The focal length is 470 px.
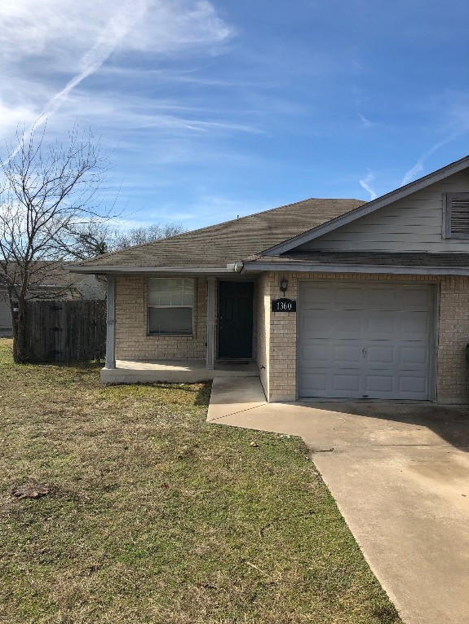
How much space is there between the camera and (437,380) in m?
8.45

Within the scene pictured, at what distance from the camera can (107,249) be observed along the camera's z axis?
99.7 feet

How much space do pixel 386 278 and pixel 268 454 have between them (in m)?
4.20

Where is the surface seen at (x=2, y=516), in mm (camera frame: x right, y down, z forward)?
(-2060, 1816, 4186)

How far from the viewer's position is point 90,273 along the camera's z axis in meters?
10.6

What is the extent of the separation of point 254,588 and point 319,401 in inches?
217

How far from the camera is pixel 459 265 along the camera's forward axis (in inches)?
312

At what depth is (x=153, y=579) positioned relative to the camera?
10.7 feet

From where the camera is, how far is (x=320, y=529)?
397cm

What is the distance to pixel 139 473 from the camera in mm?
5159

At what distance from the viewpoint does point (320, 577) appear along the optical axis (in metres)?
3.29

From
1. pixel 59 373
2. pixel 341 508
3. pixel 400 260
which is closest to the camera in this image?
pixel 341 508

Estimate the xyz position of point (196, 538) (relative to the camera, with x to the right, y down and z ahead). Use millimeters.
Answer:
(-303, 1827, 3803)

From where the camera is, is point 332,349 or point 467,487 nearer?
point 467,487

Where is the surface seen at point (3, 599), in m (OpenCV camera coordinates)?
(-1.50, 1.87, 3.05)

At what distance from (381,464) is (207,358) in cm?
595

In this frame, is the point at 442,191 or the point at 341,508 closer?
the point at 341,508

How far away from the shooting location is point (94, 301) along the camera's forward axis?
14926mm

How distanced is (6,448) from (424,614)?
513cm

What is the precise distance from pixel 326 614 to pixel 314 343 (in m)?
5.92

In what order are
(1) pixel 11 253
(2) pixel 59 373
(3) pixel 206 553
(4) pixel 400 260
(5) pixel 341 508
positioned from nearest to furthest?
(3) pixel 206 553 → (5) pixel 341 508 → (4) pixel 400 260 → (2) pixel 59 373 → (1) pixel 11 253

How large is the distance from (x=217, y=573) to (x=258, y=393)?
5930mm

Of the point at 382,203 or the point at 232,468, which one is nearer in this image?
the point at 232,468
